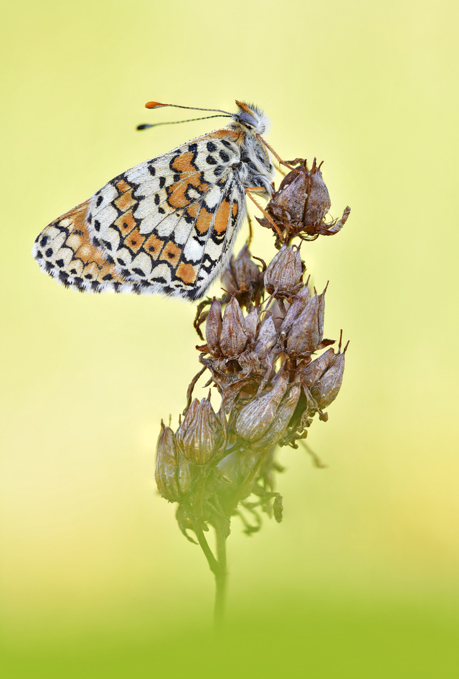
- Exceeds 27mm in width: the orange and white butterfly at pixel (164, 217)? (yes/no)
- No
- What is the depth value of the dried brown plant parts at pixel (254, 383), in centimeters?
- 6.2cm, roughly.
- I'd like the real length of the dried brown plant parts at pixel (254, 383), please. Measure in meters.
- Roughly 0.036m at its longest.
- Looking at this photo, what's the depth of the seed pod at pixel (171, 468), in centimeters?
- Looks like 6.1cm.
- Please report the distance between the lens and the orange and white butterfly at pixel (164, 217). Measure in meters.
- 0.076m or so.
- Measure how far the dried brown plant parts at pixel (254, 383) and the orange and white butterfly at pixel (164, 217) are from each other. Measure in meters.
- That's roughly 0.022m.
